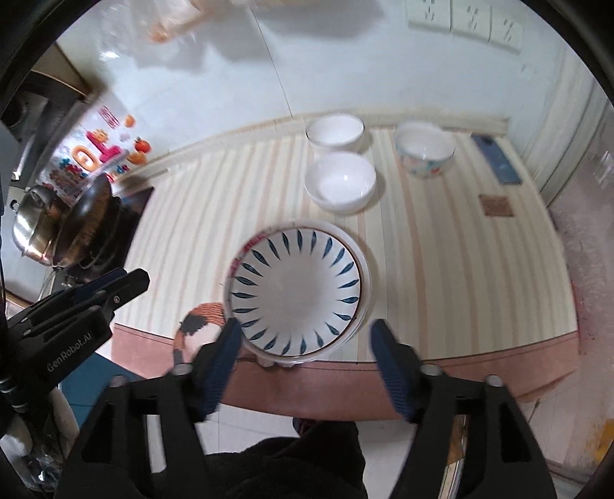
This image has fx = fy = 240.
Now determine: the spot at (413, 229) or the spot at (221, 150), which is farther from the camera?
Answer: The spot at (221, 150)
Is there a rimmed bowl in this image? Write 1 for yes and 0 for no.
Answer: 1
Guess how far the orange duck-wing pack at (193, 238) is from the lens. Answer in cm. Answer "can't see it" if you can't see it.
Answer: can't see it
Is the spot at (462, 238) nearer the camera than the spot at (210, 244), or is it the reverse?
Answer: The spot at (462, 238)
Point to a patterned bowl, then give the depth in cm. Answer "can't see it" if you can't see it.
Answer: (424, 148), 38.9 centimetres
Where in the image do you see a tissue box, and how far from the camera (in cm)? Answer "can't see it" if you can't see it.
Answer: can't see it
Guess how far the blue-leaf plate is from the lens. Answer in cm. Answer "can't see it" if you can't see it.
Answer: Approximately 32.6 centimetres
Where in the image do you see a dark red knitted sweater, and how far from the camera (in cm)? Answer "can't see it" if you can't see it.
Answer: can't see it
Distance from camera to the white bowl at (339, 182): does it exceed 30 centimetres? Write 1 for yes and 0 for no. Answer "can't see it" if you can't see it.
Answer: 1
